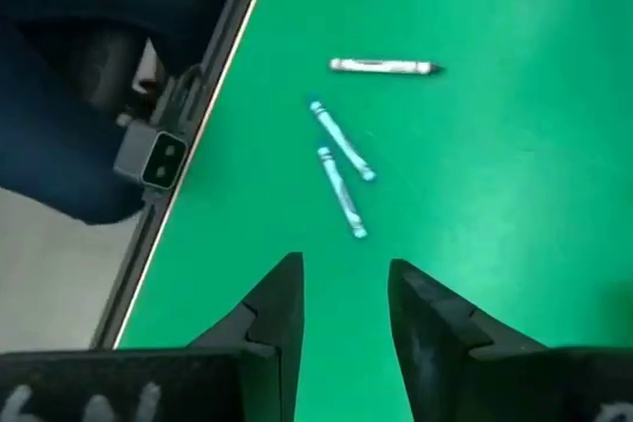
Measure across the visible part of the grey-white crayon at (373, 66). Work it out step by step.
Real size: about 9.1 cm
Endpoints: (328, 65), (441, 68)
Size in the image = sqrt((441 - 328)^2 + (68 - 65)^2) = 113 px
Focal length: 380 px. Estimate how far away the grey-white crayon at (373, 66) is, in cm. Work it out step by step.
Distance from the camera = focal length * real size / size in the image = 380 * 9.1 / 113 = 30.6 cm
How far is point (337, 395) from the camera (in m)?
0.297
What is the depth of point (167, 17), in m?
0.330
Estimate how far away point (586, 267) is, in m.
0.286
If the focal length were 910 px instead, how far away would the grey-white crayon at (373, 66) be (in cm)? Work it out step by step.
Distance from the camera = focal length * real size / size in the image = 910 * 9.1 / 113 = 73.3 cm
